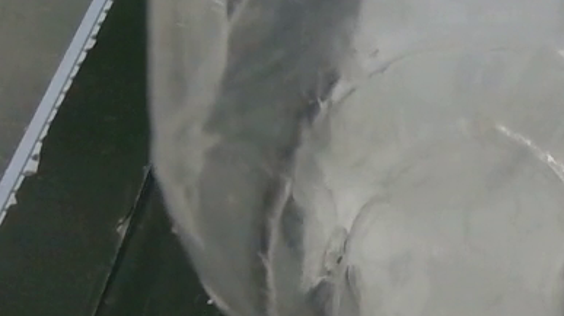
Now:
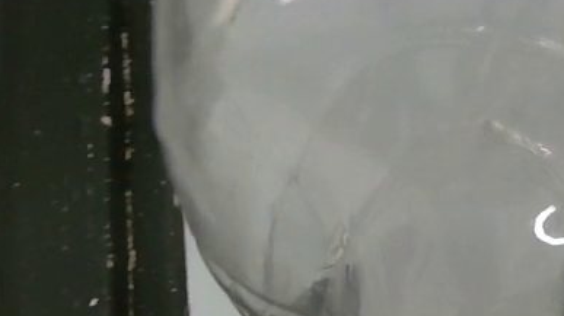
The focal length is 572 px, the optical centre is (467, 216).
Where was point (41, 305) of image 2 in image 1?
[169, 290]
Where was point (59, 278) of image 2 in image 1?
[189, 273]
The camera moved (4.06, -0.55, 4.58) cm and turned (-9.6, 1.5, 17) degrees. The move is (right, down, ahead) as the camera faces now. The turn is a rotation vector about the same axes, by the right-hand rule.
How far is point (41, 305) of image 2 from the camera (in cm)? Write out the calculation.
Match in image 1: (169, 290)
Lens distortion: too large to triangulate
Depth ≈ 26.2 cm
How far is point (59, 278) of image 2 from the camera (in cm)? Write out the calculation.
Match in image 1: (189, 273)
Lens distortion: too large to triangulate
Depth ≈ 26.7 cm
